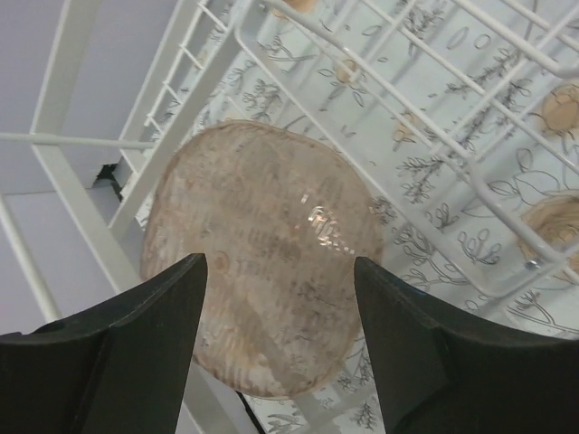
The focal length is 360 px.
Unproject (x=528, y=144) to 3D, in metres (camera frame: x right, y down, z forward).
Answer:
(0.113, -0.035, 0.161)

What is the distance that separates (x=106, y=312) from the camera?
0.086 m

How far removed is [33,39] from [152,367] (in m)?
0.241

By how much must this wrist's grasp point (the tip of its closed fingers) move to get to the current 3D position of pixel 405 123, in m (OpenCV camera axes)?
(0.068, -0.070, 0.041)

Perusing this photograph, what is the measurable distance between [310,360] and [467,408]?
0.108 m

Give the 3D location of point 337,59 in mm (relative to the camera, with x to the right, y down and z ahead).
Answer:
(33, -94, 206)

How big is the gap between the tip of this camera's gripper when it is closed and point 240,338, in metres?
0.051

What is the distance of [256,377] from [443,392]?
122 millimetres

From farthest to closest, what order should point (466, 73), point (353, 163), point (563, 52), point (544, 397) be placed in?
point (353, 163) > point (466, 73) > point (563, 52) > point (544, 397)

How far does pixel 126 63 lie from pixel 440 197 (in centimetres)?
25.3

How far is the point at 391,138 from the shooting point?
0.642ft

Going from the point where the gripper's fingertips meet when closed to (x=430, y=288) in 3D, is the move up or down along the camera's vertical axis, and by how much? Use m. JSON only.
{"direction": "down", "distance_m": 0.020}

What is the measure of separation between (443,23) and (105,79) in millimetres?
245

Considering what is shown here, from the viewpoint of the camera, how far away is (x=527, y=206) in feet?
0.539

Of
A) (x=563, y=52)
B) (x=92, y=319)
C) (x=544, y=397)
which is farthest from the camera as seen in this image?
(x=563, y=52)

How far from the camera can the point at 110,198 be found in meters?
0.383

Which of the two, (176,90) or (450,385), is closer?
(450,385)

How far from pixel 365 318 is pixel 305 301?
36 millimetres

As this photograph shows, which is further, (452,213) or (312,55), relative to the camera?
(312,55)

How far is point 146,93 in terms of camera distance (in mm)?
302

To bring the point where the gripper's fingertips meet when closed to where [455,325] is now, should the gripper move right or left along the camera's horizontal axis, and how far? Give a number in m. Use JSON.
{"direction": "right", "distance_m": 0.039}

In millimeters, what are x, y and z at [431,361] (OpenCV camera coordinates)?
(31, 29, 73)

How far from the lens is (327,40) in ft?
0.684

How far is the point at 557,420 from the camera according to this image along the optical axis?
0.148 ft

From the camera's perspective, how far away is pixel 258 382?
0.173 m

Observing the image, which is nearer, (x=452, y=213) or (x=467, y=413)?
(x=467, y=413)

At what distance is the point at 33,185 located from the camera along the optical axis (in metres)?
0.325
